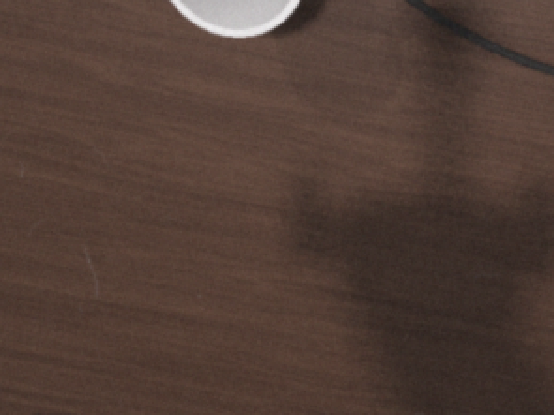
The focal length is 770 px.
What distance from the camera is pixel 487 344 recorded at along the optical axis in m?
0.56

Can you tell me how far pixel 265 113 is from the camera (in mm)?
506

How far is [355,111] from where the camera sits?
19.44 inches

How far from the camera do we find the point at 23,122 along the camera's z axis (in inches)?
21.26

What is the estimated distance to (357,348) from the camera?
1.912 feet

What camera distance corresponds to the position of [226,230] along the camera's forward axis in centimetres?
55.3

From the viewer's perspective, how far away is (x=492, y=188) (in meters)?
0.50

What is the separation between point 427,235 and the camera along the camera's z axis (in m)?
0.53
